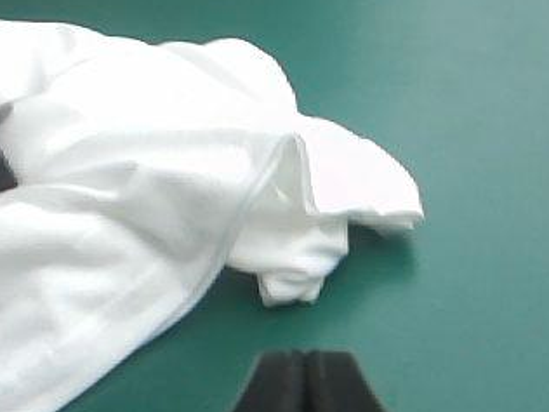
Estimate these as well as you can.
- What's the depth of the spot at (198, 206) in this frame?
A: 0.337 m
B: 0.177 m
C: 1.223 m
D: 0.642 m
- A
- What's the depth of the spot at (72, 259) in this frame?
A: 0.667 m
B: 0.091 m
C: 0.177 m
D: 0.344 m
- D
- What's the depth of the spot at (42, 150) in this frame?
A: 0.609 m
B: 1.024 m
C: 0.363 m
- C
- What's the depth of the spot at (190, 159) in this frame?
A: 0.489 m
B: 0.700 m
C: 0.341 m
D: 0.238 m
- C
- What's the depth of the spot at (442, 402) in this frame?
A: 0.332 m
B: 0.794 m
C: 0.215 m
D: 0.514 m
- A
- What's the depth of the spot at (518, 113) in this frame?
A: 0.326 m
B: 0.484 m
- B
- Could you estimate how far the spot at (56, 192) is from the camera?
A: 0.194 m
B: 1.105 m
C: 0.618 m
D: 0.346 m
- D
